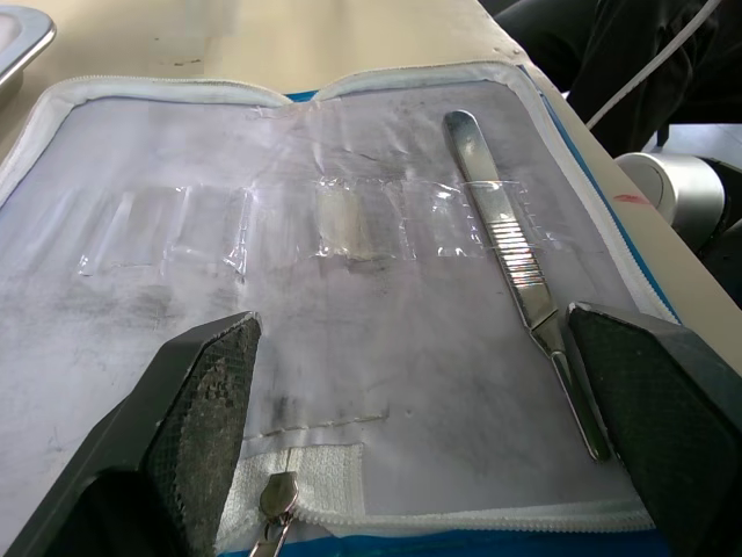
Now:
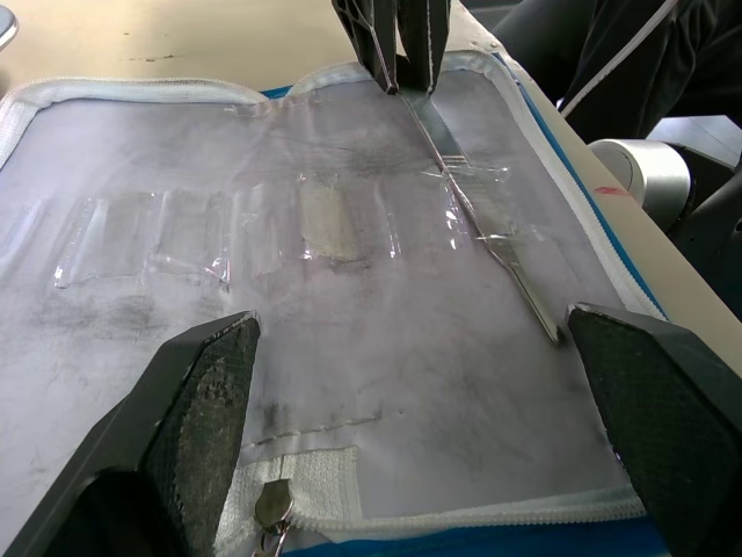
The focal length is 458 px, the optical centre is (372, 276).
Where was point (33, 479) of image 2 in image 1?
[49, 456]
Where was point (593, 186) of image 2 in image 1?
[612, 193]
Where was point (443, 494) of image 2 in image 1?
[447, 496]
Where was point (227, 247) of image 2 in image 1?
[245, 241]
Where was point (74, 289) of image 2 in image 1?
[98, 277]
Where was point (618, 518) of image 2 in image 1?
[624, 530]
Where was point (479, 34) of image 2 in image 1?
[502, 40]
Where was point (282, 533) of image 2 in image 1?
[285, 524]
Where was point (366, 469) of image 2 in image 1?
[372, 466]
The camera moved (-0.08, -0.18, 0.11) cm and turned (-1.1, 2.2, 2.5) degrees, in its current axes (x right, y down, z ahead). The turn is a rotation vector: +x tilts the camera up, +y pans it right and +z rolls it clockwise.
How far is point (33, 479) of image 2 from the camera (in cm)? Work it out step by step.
In image 1: (49, 456)
Lens distortion: too large to triangulate
Depth by eye ~ 7.8 cm
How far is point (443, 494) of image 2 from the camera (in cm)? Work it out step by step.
In image 1: (447, 496)
Lens distortion: small
With the camera's turn undone = (447, 496) rotated by (1.1, -2.2, -2.5) degrees = (438, 481)
Parallax in y = 481 - 494 = -13 px
Pixels from centre = 481 - 276 = 205 px
Depth = (focal length * move down - pixels from centre * move ahead) / parallax = (458 * (-0.18) - 205 * 0.11) / (-13) = (-82.44 - 22.55) / (-13) = -104.99 / (-13) = 8.1 cm
